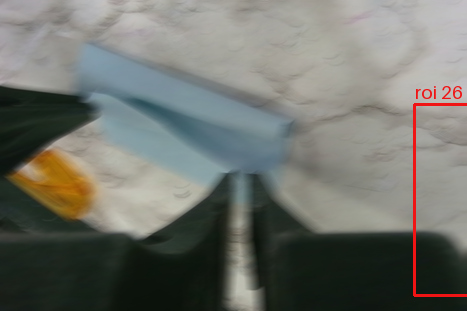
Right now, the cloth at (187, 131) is 0.049 meters from the gripper tips.
